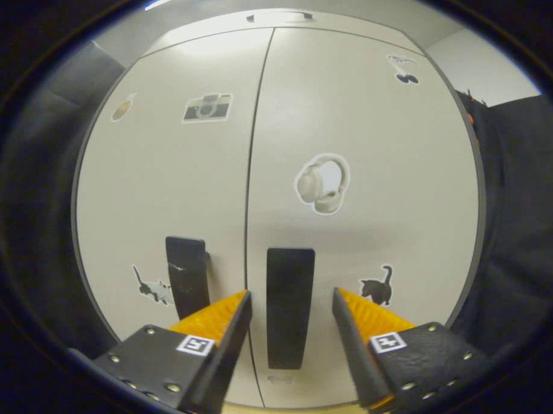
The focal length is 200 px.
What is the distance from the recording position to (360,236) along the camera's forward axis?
0.491ft

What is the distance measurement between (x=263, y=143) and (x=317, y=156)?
47 millimetres

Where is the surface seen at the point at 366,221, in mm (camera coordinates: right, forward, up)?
(75, 150, -13)

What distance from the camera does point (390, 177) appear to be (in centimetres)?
14.9

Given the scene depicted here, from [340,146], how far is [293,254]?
0.359ft

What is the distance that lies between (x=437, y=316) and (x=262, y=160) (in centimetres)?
28.5

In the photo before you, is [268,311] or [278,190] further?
[278,190]

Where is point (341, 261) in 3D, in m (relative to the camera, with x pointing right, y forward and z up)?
(0.054, 0.150, -0.052)

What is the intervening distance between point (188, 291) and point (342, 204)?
0.143 metres

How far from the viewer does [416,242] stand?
145 millimetres

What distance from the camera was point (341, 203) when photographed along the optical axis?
15.2 cm

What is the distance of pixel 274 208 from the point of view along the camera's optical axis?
0.154 meters

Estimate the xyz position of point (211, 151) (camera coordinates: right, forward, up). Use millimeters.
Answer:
(-58, 157, 55)

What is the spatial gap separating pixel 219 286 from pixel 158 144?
165mm

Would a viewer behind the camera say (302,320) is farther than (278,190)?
No

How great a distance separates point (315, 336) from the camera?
0.150 m

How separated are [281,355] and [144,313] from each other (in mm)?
169

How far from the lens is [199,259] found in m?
0.119

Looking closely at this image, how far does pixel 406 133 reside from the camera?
148 millimetres

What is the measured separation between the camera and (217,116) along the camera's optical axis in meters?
0.158

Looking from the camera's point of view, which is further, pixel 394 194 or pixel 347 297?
pixel 394 194
